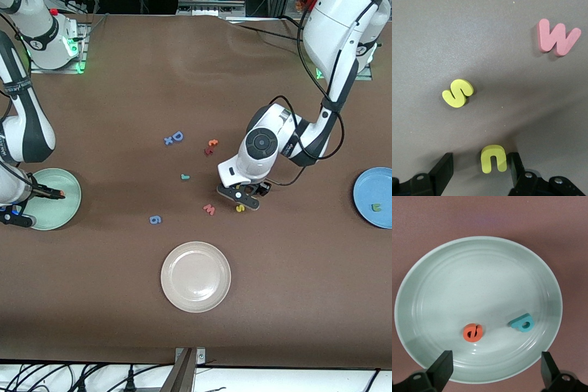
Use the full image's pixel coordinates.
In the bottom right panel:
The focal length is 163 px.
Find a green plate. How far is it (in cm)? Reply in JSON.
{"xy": [428, 280], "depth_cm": 18.3}
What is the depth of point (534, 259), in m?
0.183
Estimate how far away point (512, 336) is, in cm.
23.7
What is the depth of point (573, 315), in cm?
25.0
